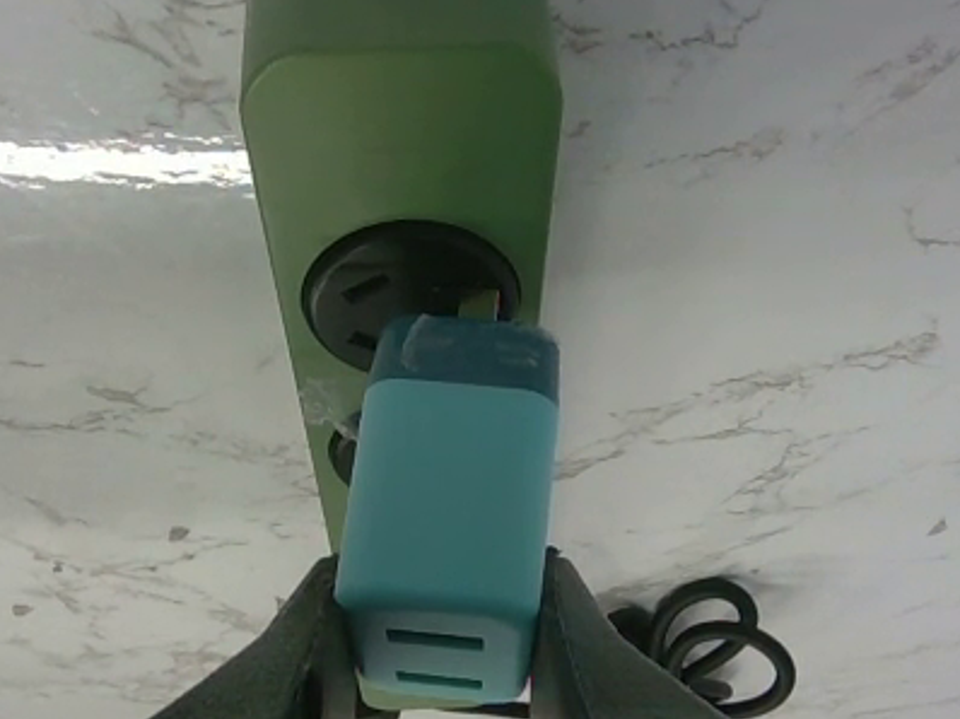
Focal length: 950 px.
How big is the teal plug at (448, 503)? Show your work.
Actual size ≈ 5.3 cm
Opposite edges: (425, 695), (472, 319)
Size in the image = √((472 - 425)² + (695 - 319)²) = 379 px
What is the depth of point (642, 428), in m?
0.255
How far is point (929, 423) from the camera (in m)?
0.261
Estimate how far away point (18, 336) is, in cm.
20.9
